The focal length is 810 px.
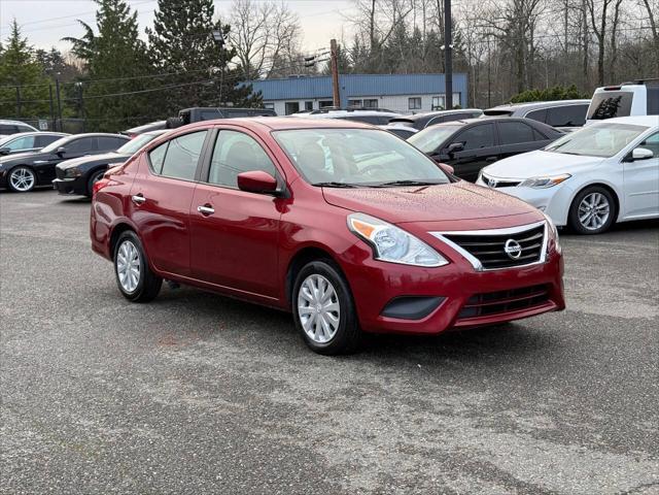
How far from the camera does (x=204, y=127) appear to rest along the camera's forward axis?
6.70 metres

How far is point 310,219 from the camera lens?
544 centimetres

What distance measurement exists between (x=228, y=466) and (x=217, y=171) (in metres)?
3.11

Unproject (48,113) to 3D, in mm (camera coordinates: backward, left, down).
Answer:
(-65125, 22667, -10772)

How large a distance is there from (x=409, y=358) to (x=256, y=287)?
4.14ft

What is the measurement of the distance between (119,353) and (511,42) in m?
58.8

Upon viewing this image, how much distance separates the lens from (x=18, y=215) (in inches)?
609

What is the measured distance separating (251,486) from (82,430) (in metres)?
1.20

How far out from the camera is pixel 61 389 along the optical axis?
16.3ft

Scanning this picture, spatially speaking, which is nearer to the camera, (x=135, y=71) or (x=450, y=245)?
(x=450, y=245)

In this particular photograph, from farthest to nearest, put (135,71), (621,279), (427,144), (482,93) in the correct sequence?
(482,93), (135,71), (427,144), (621,279)

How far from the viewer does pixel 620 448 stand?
387 centimetres

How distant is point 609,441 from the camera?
12.9ft

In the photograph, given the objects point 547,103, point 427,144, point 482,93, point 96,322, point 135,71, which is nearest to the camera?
point 96,322

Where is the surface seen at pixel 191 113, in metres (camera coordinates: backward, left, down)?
(-22.00, 3.78, -3.64)

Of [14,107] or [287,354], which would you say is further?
[14,107]

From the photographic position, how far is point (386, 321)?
502 centimetres

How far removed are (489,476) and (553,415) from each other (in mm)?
875

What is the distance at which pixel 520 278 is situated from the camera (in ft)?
17.0

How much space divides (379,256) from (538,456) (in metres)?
1.69

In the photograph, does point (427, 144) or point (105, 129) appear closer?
point (427, 144)

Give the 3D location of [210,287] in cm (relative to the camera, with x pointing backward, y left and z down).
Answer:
(-638, 94, 31)

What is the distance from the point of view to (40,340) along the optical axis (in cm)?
615
